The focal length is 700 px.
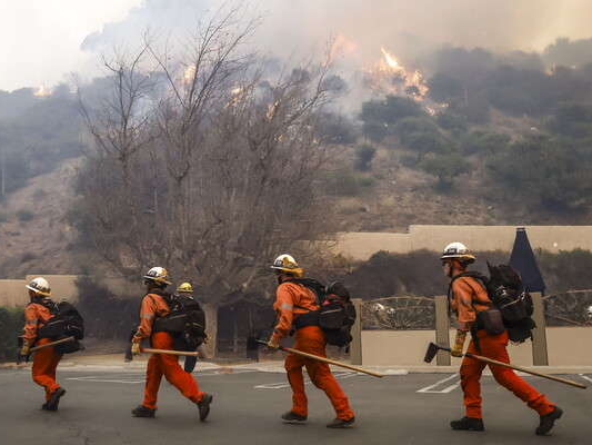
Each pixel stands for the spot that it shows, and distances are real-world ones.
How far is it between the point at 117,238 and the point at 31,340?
15965mm

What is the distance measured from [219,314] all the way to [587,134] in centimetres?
5842

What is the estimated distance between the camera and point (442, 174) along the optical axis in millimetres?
62752

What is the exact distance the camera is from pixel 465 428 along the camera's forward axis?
700 centimetres

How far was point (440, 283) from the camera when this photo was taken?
37.1 m

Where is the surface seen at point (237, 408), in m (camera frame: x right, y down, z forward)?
(-0.78, 2.48, 9.28)

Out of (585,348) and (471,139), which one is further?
(471,139)

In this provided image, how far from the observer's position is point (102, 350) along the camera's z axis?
3198 centimetres

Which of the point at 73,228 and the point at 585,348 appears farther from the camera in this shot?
the point at 73,228

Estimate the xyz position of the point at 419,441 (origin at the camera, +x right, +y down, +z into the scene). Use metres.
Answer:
(1.15, 2.03, 6.47)

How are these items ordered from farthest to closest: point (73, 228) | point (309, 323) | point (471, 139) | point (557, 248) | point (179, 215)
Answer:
point (471, 139), point (73, 228), point (557, 248), point (179, 215), point (309, 323)

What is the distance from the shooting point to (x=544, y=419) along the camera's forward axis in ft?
21.6

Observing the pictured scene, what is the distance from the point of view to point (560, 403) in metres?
9.70

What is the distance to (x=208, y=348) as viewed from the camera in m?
25.6

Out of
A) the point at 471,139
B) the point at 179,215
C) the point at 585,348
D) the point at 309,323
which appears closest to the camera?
the point at 309,323

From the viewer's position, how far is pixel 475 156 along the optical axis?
75.2 metres

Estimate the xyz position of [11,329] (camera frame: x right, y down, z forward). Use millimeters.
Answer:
(-9768, 3682, 24041)

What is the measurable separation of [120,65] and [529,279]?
16073mm

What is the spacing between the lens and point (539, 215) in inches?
2316

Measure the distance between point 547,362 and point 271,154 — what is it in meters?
11.6

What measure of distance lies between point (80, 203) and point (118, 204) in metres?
24.7

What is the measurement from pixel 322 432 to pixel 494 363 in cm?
185

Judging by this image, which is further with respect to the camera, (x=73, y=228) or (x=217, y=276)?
(x=73, y=228)
